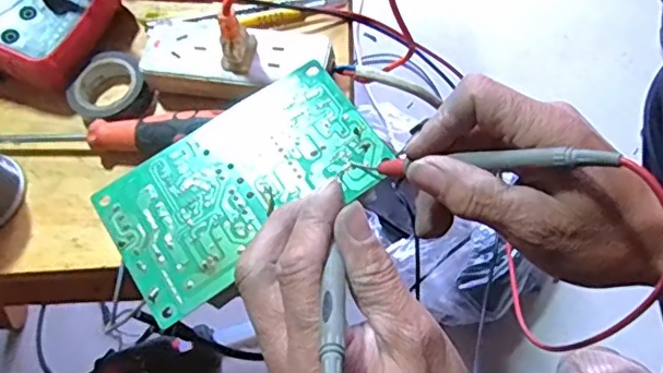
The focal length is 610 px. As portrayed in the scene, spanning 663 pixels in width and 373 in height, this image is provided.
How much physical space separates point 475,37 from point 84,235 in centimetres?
79.4

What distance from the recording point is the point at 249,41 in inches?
15.19

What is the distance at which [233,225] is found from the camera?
0.34 meters

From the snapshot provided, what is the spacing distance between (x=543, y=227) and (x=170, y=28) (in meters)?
0.27

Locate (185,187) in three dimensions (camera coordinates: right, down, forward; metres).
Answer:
(-0.080, -0.001, 0.348)

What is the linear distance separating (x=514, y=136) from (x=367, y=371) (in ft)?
0.40

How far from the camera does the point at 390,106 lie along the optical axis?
3.086 ft

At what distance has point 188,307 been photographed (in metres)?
0.33

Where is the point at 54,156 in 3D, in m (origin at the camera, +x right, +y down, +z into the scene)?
(-0.174, -0.020, 0.405)

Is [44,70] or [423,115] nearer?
[44,70]

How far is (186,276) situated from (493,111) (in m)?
0.18

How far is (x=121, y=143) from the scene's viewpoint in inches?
15.26

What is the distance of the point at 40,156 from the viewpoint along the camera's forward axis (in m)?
0.41

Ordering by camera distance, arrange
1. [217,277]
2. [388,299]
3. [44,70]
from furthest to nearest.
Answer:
1. [44,70]
2. [217,277]
3. [388,299]

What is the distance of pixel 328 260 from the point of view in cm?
27.2

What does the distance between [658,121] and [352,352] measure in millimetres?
398

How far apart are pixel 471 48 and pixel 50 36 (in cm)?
74.2

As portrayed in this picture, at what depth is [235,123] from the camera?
0.36 metres

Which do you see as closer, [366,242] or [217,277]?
[366,242]

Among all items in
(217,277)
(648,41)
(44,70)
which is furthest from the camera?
(648,41)

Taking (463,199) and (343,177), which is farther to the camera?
(343,177)

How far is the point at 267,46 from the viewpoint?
1.269 feet

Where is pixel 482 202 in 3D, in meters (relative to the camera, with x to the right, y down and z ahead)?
(0.070, 0.007, 0.276)
